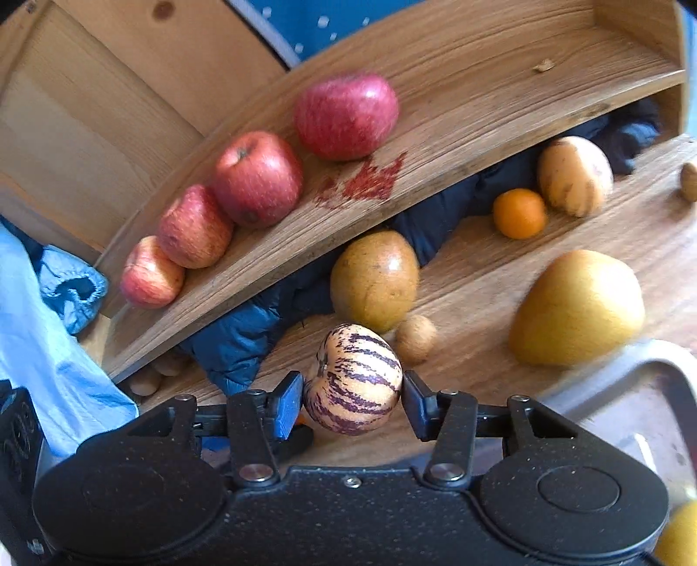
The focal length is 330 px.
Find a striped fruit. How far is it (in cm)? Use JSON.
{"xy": [354, 378], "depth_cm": 12.1}
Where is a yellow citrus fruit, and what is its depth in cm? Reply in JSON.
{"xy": [519, 209], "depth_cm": 17.5}
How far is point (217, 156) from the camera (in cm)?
22.9
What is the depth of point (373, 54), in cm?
18.7
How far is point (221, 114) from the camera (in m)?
0.22
